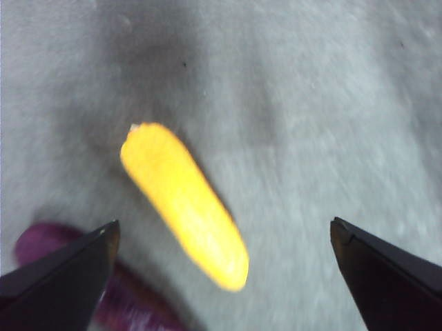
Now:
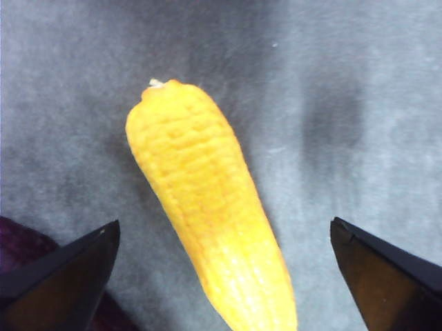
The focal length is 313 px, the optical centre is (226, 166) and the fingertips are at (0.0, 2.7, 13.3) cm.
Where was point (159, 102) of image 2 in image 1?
[139, 139]
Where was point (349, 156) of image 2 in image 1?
[267, 152]
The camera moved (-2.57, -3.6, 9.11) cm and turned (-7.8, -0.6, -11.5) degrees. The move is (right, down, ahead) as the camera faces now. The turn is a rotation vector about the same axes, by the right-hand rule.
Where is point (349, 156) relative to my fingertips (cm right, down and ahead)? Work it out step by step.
Same point in image 1: (267, 152)
Lens distortion: small
Corrected for the turn = (267, 152) rotated by (7.8, 0.6, 11.5) degrees = (277, 118)
Shift in x = 277 − 349 = -72 px
Pixels from centre = 277 − 226 = 51 px
Depth = (focal length × move right − pixels from centre × move ahead) ÷ shift = (313 × (-2.57) − 51 × 9.11) ÷ (-72) = (-804.41 − 464.61) ÷ (-72) = -1269.02 ÷ (-72) = 17.6 cm
Right of the camera = (x − centre x) × depth ÷ focal length = (349 − 226) × 17.6 ÷ 313 = 6.9 cm
Down from the camera = (y − centre y) × depth ÷ focal length = (156 − 166) × 17.6 ÷ 313 = -0.6 cm
Offset = (right, down, depth) − fingertips = (6.9, -0.6, 17.6) − (0.0, 2.7, 13.3) = (6.9, -3.3, 4.3) cm
Between the fingers? no
